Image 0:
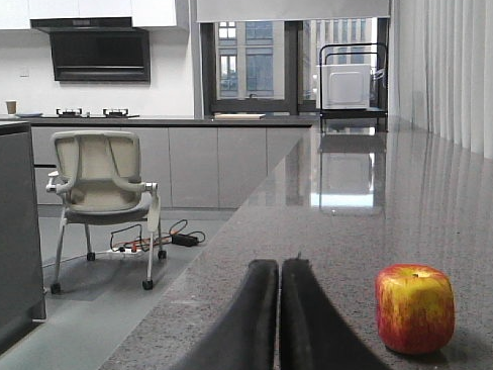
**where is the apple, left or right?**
Right

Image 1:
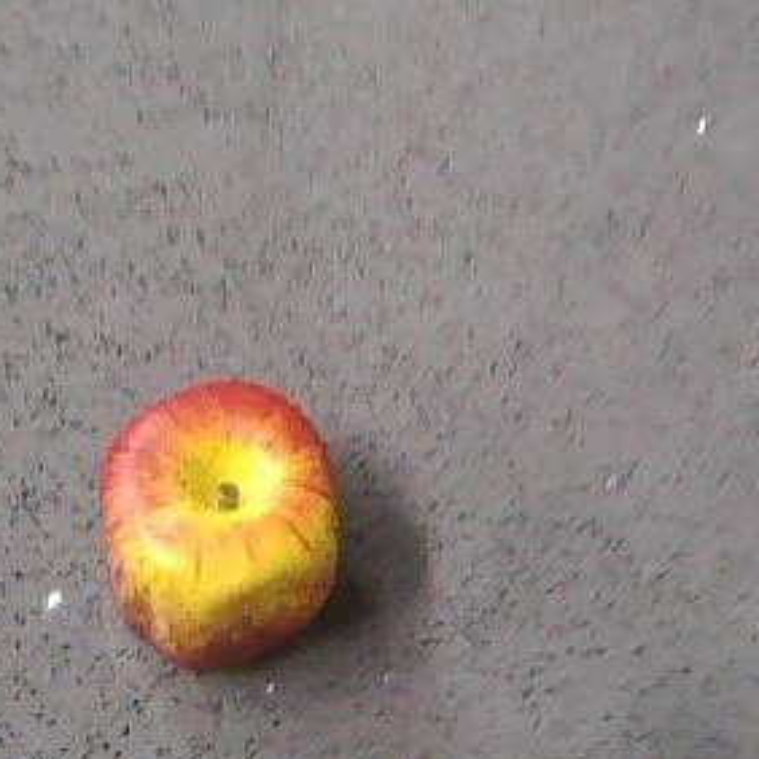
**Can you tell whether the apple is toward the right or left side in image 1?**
Left

